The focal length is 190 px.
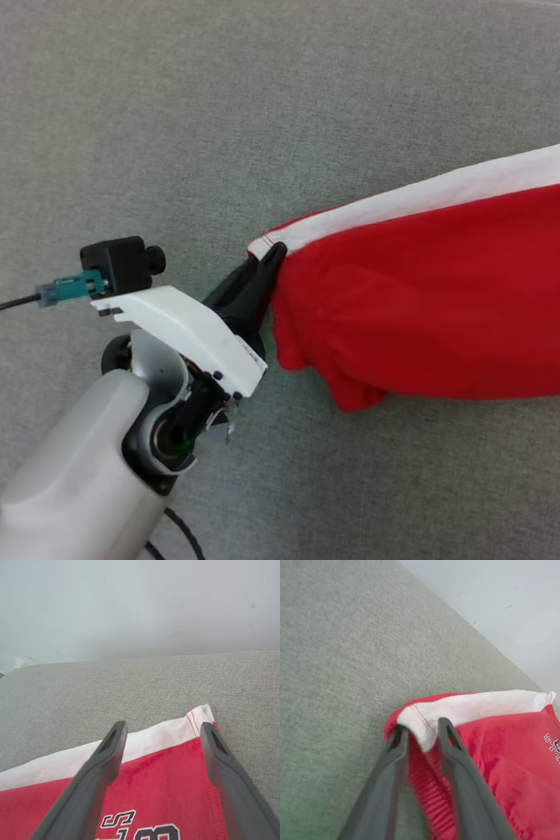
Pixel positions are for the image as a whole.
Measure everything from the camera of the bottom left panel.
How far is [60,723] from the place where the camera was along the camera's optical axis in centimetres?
30.3

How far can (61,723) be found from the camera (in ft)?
0.988

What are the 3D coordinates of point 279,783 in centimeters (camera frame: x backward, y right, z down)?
(-13.3, 10.7, 6.4)

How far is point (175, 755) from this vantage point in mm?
172

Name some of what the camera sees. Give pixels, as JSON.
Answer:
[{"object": "pale wall", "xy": [166, 606]}, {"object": "shorts", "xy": [158, 778]}]

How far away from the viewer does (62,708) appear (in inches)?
12.80

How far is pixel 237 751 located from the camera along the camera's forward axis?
0.522ft

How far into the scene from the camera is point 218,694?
0.207 meters

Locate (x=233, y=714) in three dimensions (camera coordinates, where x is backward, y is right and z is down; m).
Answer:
(-0.184, 0.095, 0.015)

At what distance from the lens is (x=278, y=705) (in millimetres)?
168

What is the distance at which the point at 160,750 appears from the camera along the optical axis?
182 mm

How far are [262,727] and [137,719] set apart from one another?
0.138 metres
